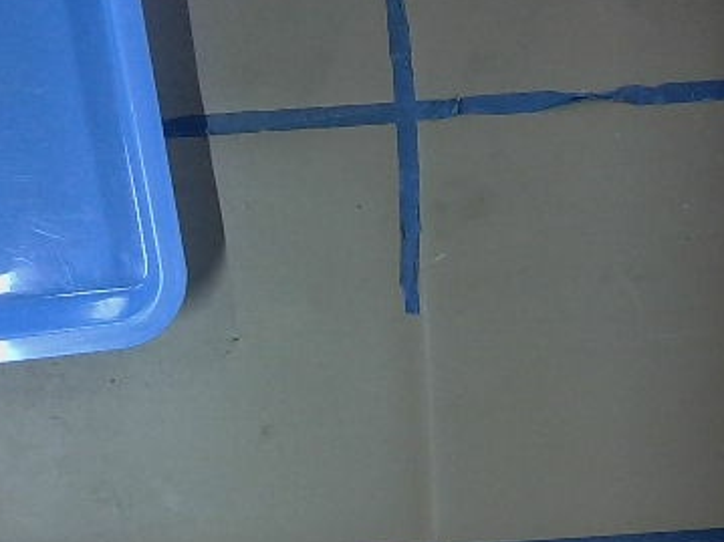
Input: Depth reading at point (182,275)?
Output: 444 mm
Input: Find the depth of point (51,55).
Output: 454 mm
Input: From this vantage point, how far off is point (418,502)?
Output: 501 mm
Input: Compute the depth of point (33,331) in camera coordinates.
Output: 456 mm
